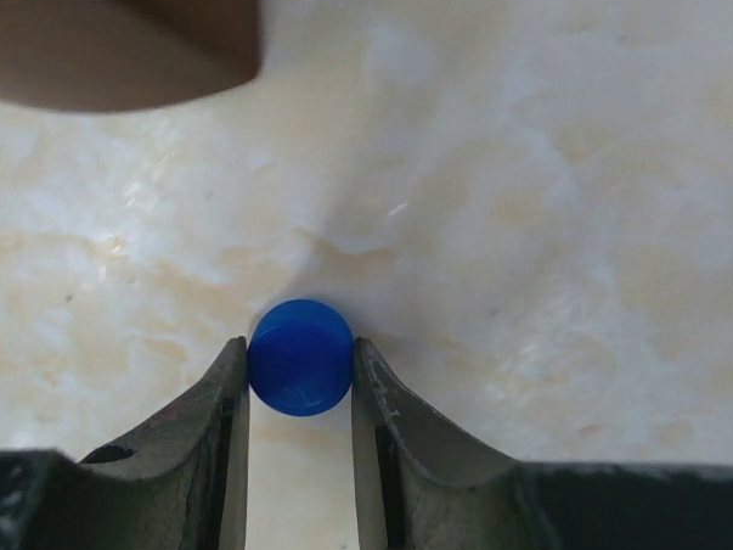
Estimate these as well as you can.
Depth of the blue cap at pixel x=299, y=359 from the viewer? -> ~13.6 centimetres
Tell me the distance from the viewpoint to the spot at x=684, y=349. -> ~14.3 centimetres
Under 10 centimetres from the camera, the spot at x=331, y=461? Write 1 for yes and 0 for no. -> 0
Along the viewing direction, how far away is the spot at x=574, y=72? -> ~13.2 centimetres
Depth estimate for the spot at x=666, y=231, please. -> ~13.7 centimetres
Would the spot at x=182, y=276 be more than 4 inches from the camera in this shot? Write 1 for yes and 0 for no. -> 1
